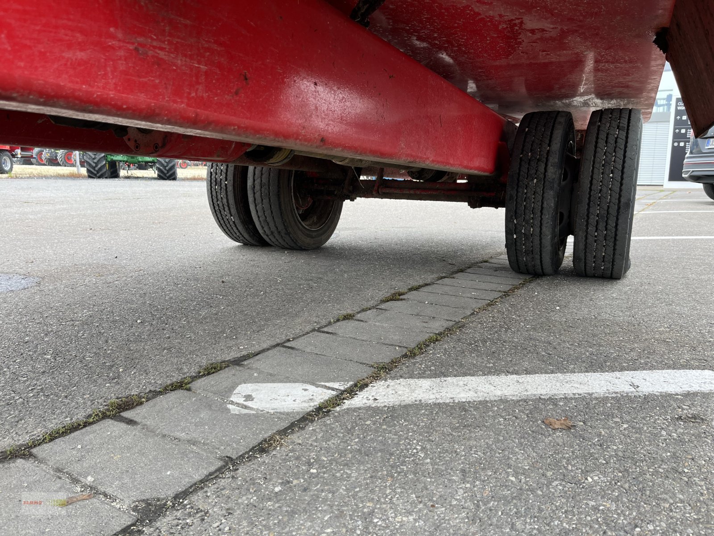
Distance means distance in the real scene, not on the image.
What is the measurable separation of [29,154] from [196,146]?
22.8 metres

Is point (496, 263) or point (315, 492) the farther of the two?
point (496, 263)

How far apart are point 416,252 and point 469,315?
70.5 inches

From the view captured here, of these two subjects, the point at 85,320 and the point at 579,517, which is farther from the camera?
the point at 85,320

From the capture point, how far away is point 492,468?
4.17ft

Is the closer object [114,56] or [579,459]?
[114,56]

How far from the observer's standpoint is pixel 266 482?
1217 mm

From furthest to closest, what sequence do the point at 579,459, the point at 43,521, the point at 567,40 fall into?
the point at 567,40 > the point at 579,459 > the point at 43,521

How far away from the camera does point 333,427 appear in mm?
1452

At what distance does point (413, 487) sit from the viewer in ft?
3.95

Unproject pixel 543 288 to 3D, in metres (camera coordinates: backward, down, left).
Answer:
(-3.04, 0.12, -1.06)

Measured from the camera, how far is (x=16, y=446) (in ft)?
4.38

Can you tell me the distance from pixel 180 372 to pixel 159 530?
793mm

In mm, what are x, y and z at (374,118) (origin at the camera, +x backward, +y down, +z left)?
(-1681, -470, -54)

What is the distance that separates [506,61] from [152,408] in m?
2.08

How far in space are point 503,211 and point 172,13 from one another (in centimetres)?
823

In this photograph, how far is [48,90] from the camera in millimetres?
884

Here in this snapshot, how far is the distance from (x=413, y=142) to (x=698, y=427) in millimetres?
1248

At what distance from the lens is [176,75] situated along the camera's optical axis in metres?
1.05

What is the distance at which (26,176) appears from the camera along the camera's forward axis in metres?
13.9

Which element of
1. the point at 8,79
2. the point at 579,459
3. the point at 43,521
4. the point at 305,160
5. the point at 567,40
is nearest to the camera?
the point at 8,79

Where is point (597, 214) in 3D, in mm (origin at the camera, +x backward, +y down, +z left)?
(-3062, -307, -1374)

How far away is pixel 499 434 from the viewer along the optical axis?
142 cm
